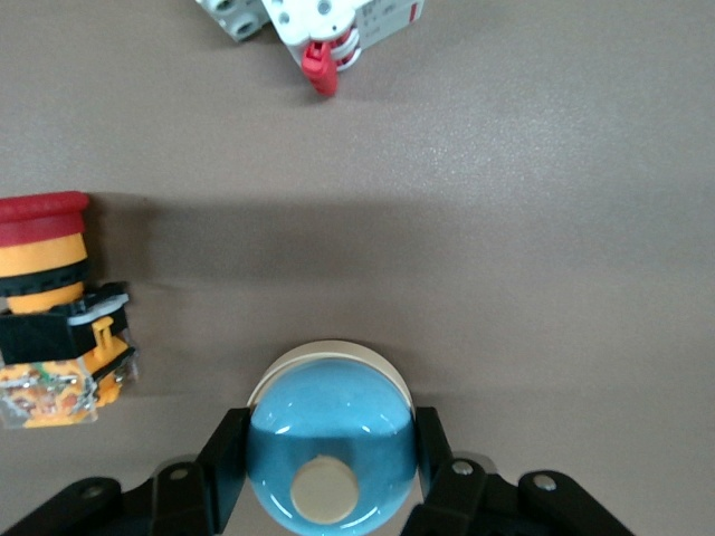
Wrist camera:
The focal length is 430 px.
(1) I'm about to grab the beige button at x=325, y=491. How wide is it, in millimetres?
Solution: Approx. 19 mm
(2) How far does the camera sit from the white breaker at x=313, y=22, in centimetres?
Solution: Approx. 11.2 cm
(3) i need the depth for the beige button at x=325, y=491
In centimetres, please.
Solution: Approx. 12.2 cm
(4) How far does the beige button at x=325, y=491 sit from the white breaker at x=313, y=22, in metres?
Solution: Approx. 0.128 m
